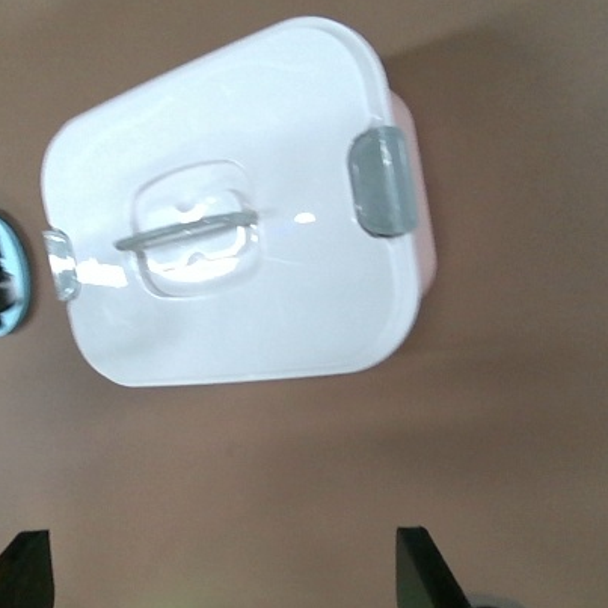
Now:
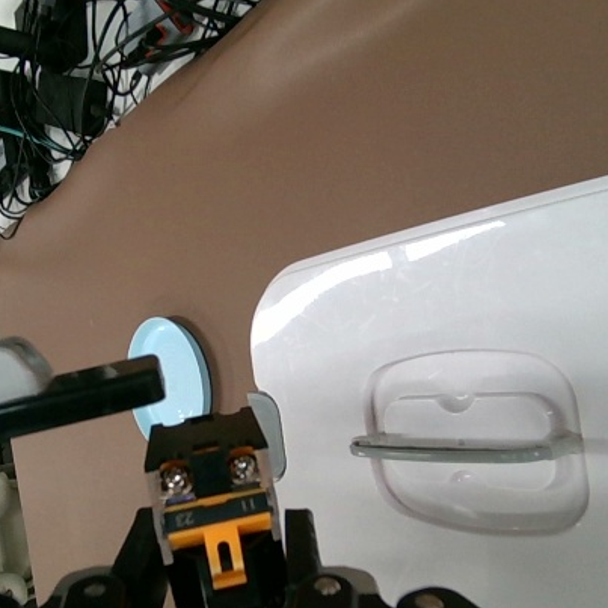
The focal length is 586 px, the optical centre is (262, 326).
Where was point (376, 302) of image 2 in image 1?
[130, 141]
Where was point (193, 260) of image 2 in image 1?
[1, 152]
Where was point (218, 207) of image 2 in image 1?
[19, 100]
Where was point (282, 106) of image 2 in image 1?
[68, 2]
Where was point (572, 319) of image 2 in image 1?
[245, 131]
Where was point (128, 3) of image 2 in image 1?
out of view
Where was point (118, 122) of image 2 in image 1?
out of view
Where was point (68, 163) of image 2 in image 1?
out of view
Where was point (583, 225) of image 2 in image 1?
[246, 66]
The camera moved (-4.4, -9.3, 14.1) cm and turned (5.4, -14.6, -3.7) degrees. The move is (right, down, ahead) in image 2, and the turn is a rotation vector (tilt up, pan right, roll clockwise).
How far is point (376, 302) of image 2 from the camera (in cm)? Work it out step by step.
Same point in image 1: (130, 141)
Lens distortion: small
Without the rotation = (130, 141) rotated by (-5.4, 14.6, 3.7) degrees = (293, 201)
Disparity in y = 201 − 302 = -101 px
Pixels from centre = 201 − 326 = -125 px
Depth = (focal length × move down − pixels from centre × move ahead) / disparity = (586 × (-9.3) − (-125) × 14.1) / (-101) = (-5449.8 − (-1762.5)) / (-101) = -3687.3 / (-101) = 36.5 cm
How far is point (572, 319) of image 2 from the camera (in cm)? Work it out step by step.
Same point in image 1: (245, 131)
Lens distortion: small
Without the rotation = (245, 131) rotated by (-5.4, 14.6, 3.7) degrees = (406, 191)
Disparity in x = 406 − 572 = -166 px
Pixels from centre = 406 − 262 = 144 px
Depth = (focal length × move right − pixels from centre × move ahead) / disparity = (586 × (-4.4) − 144 × 14.1) / (-166) = (-2578.4 − 2030.4) / (-166) = -4608.8 / (-166) = 27.8 cm
